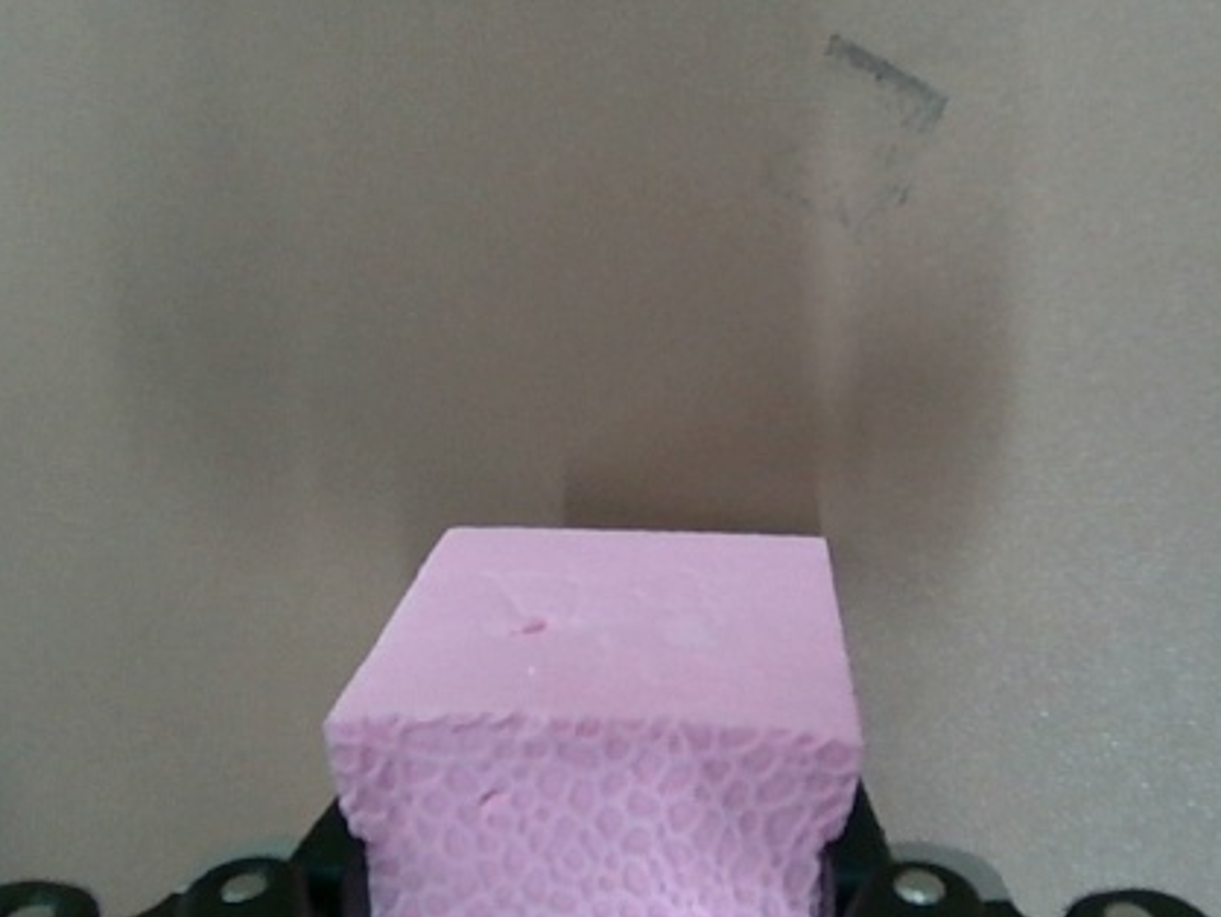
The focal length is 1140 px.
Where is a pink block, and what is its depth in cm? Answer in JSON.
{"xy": [594, 737], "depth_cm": 12.1}
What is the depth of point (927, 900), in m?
0.102
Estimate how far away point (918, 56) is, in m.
0.167
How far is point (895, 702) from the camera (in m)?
0.185
